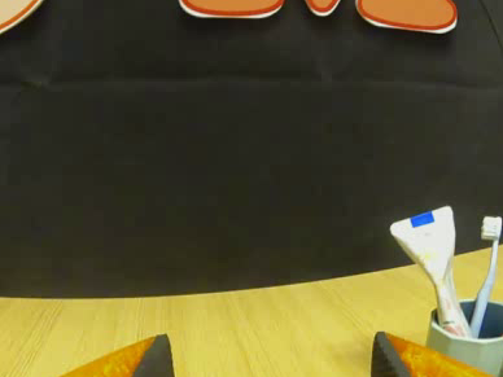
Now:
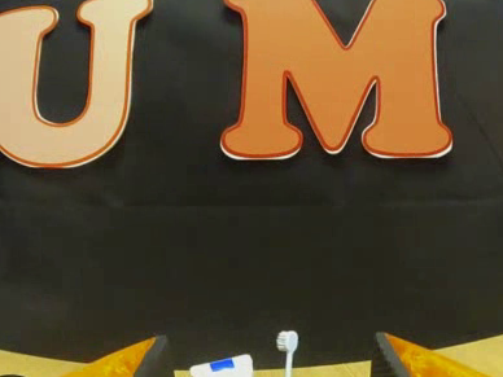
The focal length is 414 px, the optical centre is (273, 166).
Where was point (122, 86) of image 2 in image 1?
out of view
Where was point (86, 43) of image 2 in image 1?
out of view
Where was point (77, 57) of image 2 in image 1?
out of view
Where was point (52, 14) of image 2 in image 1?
out of view
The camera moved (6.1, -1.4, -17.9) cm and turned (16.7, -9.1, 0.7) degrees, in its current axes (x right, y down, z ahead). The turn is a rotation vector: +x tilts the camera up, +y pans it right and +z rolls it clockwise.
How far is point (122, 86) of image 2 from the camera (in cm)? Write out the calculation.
Same point in image 1: out of view, so can't triangulate
Estimated depth ≈ 63.8 cm
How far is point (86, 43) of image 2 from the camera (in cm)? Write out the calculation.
Same point in image 1: out of view, so can't triangulate
Estimated depth ≈ 64.2 cm
